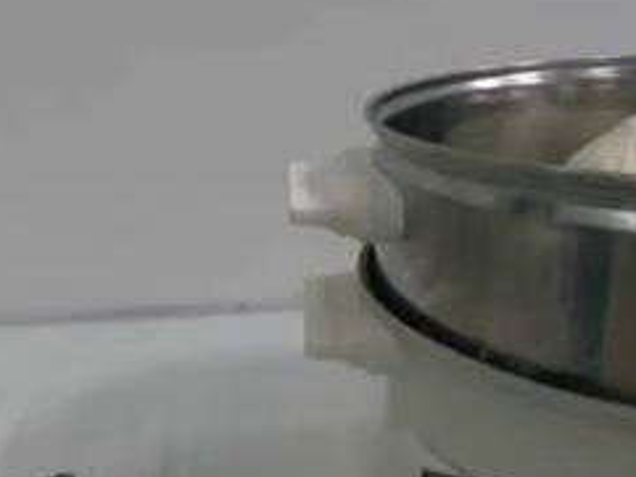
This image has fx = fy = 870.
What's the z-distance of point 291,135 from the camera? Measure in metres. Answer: 0.698 m
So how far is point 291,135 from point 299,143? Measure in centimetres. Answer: 0.9 cm
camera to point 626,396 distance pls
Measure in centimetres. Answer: 28.1 cm
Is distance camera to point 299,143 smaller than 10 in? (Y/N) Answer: N
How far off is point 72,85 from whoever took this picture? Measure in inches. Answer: 26.3 in
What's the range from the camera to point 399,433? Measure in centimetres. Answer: 38.4 cm
